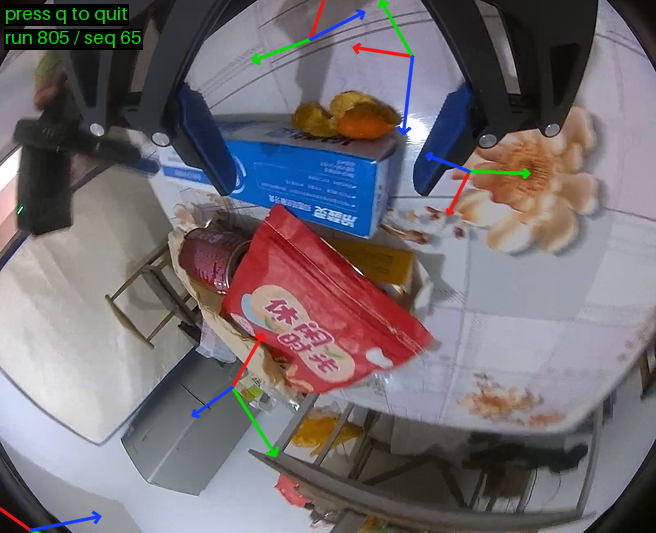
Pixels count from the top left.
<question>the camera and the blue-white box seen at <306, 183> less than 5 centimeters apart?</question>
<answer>No.</answer>
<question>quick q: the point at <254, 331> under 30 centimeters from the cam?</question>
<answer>Yes.</answer>
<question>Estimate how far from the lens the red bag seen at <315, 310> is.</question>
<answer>Approx. 17.0 centimeters.</answer>
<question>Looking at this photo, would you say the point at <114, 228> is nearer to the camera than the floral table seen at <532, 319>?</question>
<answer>No.</answer>
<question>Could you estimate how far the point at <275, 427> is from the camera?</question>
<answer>Approx. 180.1 centimeters.</answer>
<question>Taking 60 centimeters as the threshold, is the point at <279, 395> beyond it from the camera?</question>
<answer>Yes.</answer>
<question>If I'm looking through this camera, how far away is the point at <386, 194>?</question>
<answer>Approx. 13.6 centimeters.</answer>
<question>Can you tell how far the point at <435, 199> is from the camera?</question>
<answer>Approx. 13.7 centimeters.</answer>
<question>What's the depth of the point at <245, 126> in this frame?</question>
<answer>Approx. 15.0 centimeters.</answer>
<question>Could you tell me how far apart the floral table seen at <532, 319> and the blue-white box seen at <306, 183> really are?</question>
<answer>Approx. 19.7 centimeters.</answer>
